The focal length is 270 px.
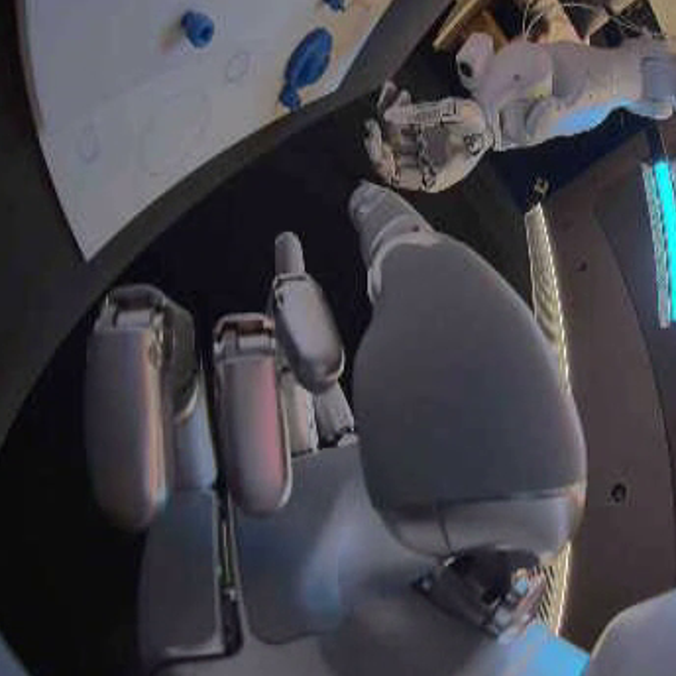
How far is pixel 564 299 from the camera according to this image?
1.865 metres

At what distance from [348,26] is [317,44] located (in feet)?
0.256

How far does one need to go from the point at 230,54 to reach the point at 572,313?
2.693 metres

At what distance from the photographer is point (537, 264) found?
87.65 inches

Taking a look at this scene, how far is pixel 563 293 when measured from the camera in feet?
6.221

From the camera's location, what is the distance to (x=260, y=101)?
0.708ft

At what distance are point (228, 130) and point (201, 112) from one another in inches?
2.17

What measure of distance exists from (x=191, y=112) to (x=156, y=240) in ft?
0.446

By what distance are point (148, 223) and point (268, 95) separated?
0.158m

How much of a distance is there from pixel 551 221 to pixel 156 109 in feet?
10.885

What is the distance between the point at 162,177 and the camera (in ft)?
0.574

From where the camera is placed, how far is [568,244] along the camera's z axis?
1937mm

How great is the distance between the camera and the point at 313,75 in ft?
0.721

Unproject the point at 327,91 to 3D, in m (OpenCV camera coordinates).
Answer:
(-0.023, -0.302, 0.336)

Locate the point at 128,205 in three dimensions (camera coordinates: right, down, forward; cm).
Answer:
(-16.5, -7.5, 16.0)

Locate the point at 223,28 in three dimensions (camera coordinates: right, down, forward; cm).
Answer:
(-7.7, -14.8, 11.0)

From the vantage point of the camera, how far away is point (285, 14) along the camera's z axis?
0.139 meters

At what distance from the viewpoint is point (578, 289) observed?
69.17 inches
